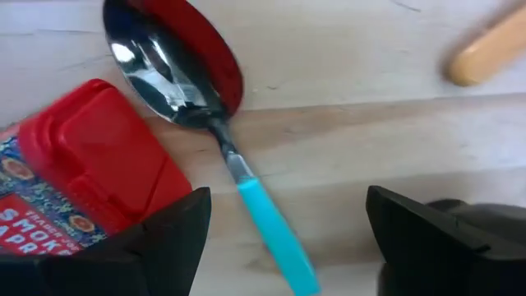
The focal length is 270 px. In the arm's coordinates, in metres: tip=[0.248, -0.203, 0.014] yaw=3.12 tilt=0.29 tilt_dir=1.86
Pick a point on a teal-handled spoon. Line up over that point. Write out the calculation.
Teal-handled spoon: pixel (247, 193)
Where the gripper would land: (280, 156)
Gap right in the picture ≈ -0.017 m
Gap up in the picture ≈ -0.013 m
Picture right, in the arm's axes = (cos(yaw), sin(yaw)) = (cos(3.12), sin(3.12)) = (-1.000, 0.022)
Picture up, in the arm's axes = (-sin(yaw), cos(yaw)) = (-0.022, -1.000)
Move = gap right × picture right + gap up × picture up = -0.017 × (-1.000, 0.022) + (-0.013) × (-0.022, -1.000) = (0.017, 0.013) m
New position = tip + move = (0.248, -0.203) + (0.017, 0.013) = (0.265, -0.190) m
Distance to move = √(0.017² + 0.013²) = 0.021 m
Lined up before moving (within 0.02 m)? 0.021 ≥ 0.02, so no
